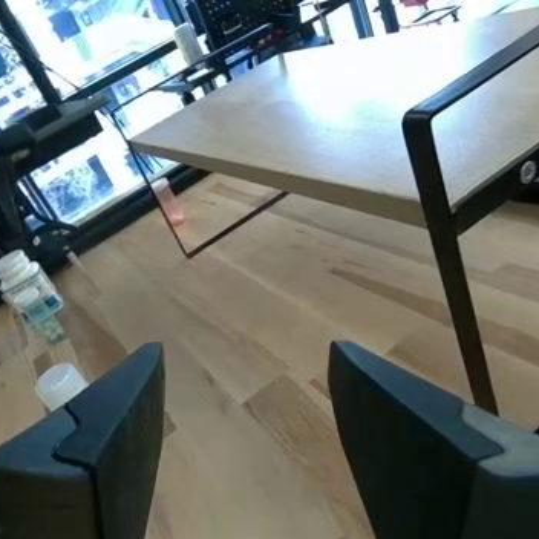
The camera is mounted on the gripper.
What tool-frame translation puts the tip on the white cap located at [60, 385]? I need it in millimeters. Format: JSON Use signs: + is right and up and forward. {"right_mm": -115, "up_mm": -138, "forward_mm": 204}
